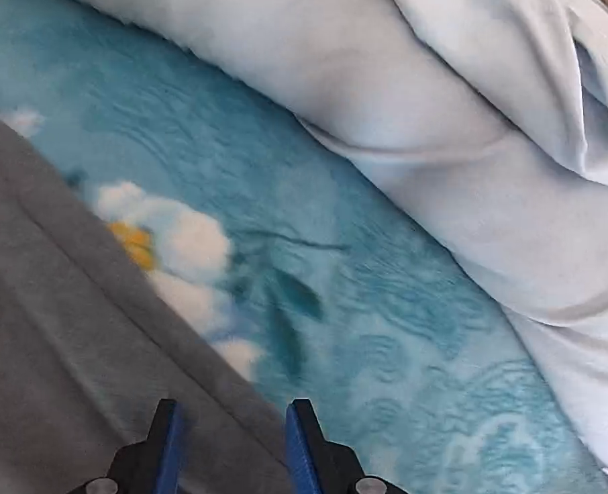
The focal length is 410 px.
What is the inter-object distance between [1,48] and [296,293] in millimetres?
229

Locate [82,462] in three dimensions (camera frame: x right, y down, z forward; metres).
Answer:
(-0.067, 0.066, 0.101)

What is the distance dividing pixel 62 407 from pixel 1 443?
0.024 metres

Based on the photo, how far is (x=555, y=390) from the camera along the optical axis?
0.461 ft

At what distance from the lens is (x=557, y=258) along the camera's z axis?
0.132 meters

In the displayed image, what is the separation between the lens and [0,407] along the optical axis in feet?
0.310

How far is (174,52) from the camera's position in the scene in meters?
0.182

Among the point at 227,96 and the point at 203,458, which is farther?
the point at 227,96

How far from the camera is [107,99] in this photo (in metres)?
0.170

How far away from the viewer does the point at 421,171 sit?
0.471 ft

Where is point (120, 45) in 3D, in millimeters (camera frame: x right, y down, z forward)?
(-90, -110, 183)

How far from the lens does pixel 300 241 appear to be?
0.155 m

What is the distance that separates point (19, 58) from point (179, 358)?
19.8cm

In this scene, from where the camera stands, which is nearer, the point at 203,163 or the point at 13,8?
the point at 203,163

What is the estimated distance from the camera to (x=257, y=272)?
0.149 metres

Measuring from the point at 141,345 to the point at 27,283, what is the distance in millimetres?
46

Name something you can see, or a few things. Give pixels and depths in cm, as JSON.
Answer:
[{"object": "duvet", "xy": [300, 12], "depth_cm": 14.3}, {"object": "teal floral blanket", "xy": [367, 314], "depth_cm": 15.0}]

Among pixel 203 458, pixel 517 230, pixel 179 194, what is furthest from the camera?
pixel 179 194
